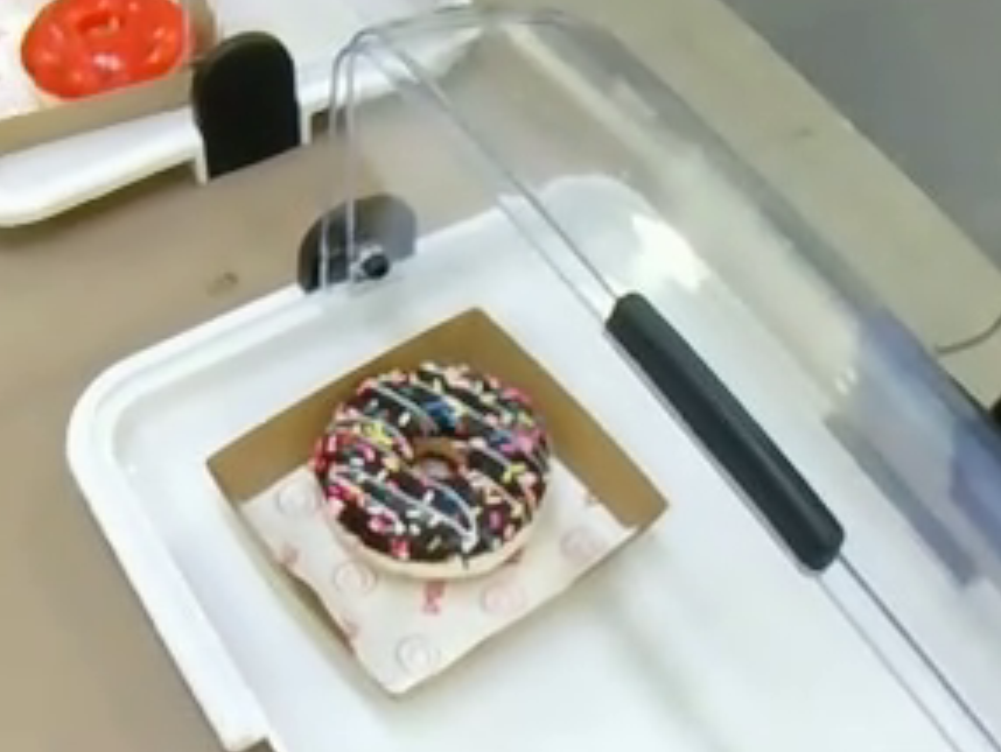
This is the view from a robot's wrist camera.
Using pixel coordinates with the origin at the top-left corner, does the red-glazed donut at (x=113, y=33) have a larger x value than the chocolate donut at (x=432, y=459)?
no

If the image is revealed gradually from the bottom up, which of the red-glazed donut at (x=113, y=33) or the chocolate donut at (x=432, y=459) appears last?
the red-glazed donut

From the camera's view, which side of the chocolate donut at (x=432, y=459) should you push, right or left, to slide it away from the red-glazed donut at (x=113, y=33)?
left

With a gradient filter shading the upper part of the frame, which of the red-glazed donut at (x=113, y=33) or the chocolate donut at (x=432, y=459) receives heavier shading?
the red-glazed donut

